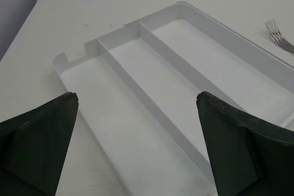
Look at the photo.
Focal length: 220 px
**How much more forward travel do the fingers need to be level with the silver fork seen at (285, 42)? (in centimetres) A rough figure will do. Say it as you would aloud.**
twenty centimetres

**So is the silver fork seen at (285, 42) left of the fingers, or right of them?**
right

